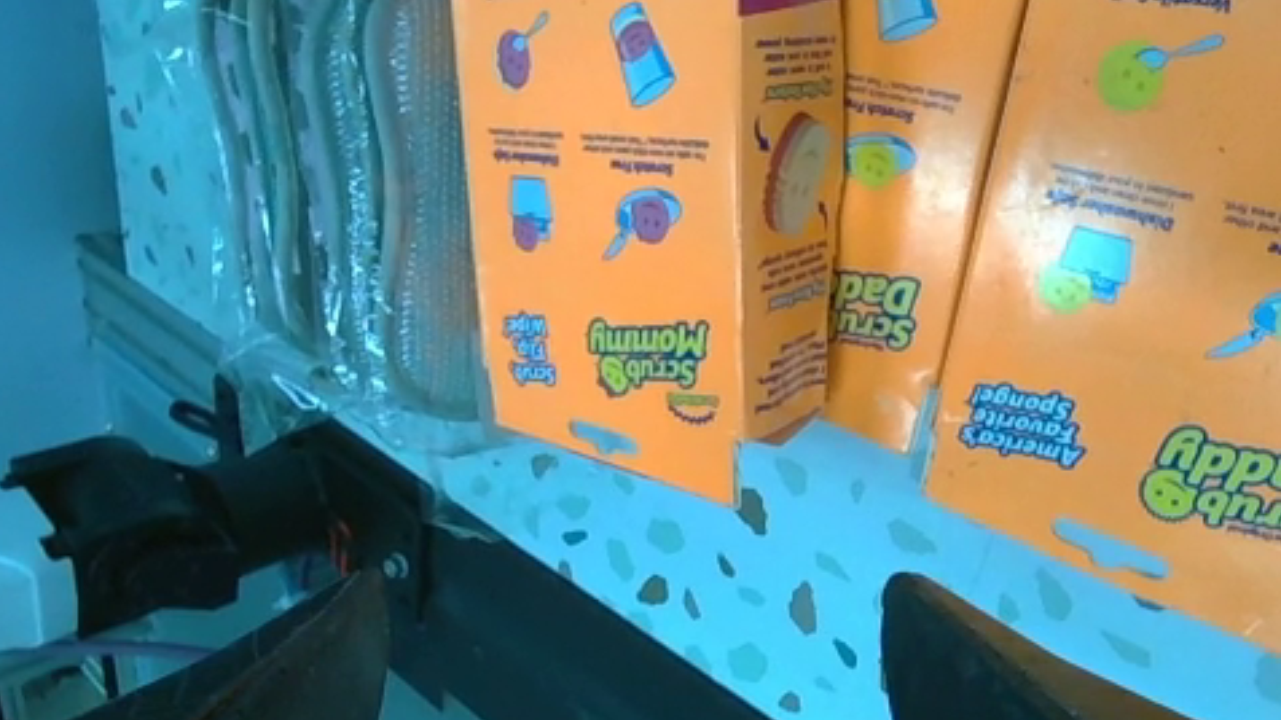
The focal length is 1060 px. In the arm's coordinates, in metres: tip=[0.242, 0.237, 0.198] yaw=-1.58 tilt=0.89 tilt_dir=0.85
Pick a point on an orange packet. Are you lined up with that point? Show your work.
Orange packet: pixel (648, 12)
Going straight down, the gripper lands at: (1055, 386)
Error right in the picture ≈ -0.086 m
Error up in the picture ≈ 0.083 m
Picture right, in the arm's axes = (cos(yaw), sin(yaw)) = (cos(-1.58), sin(-1.58)) = (-0.009, -1.000)
Picture up, in the arm's axes = (-sin(yaw), cos(yaw)) = (1.000, -0.009)
Move = error right * picture right + error up * picture up = -0.086 * (-0.009, -1.000) + 0.083 * (1.000, -0.009) = (0.084, 0.085) m
Goal = tip + move = (0.242, 0.237) + (0.084, 0.085) = (0.326, 0.322) m
Distance to move = sqrt(0.084^2 + 0.085^2) = 0.120 m
Lined up (within 0.02 m)? 0.120 >= 0.02, so no
